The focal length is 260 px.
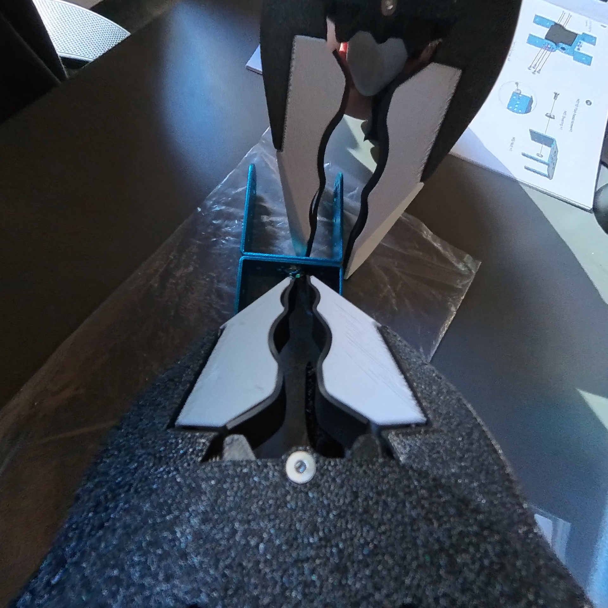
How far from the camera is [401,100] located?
0.105m

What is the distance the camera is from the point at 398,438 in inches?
2.38

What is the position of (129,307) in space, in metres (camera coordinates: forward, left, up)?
(0.148, 0.101, -0.002)

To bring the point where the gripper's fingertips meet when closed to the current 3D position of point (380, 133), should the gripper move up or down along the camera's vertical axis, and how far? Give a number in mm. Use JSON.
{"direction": "up", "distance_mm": 65}

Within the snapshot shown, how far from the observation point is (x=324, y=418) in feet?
0.245

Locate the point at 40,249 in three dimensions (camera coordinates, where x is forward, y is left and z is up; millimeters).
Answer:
(151, 156, 32)

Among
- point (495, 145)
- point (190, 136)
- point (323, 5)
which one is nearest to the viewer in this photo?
point (323, 5)

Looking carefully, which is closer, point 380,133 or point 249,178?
point 380,133

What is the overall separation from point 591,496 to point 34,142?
0.404 meters

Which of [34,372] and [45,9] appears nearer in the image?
[34,372]

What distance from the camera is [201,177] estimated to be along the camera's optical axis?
0.172m

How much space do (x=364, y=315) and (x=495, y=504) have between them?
6.3cm

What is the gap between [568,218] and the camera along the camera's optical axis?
19.2cm

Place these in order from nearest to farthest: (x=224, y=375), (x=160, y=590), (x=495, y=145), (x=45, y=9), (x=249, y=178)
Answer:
(x=160, y=590) → (x=224, y=375) → (x=249, y=178) → (x=495, y=145) → (x=45, y=9)

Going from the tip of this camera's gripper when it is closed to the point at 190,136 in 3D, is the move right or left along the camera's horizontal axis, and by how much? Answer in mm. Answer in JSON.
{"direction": "left", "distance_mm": 79}

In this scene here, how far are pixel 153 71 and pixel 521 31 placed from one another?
0.316m

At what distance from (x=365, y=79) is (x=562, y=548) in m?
0.268

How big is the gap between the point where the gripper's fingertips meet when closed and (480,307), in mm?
121

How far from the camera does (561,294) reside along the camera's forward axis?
6.96 inches

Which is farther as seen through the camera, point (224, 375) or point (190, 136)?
point (190, 136)

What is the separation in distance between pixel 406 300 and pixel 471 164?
126mm

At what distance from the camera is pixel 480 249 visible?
180 mm

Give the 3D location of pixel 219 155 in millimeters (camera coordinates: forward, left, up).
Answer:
(178, 59, 104)

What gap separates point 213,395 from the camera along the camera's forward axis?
7.0 centimetres

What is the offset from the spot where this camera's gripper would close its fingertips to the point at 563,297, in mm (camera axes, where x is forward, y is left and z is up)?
(24, -181, -10)

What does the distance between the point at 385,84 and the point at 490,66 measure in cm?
4.5

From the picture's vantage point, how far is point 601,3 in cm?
24.0
